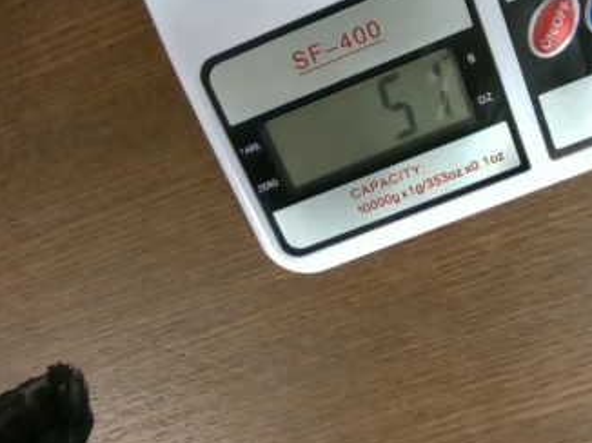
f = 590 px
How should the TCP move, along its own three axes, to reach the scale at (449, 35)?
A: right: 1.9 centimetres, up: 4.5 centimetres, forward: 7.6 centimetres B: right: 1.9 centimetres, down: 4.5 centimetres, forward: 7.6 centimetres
A
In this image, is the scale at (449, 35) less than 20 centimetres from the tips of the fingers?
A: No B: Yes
B
